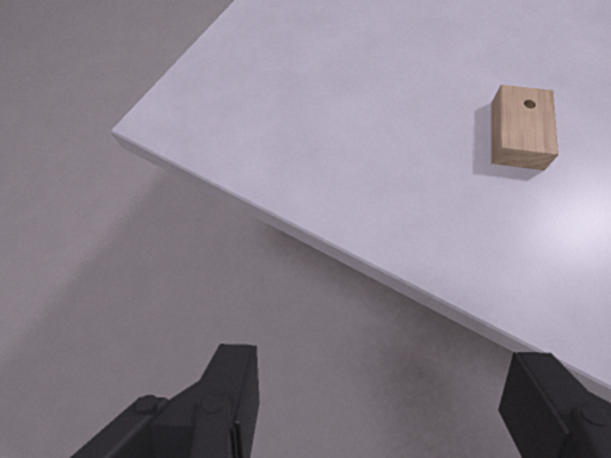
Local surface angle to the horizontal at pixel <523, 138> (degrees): 0°
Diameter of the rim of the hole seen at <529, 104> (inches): 0.4 inches
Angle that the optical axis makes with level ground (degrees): 65°
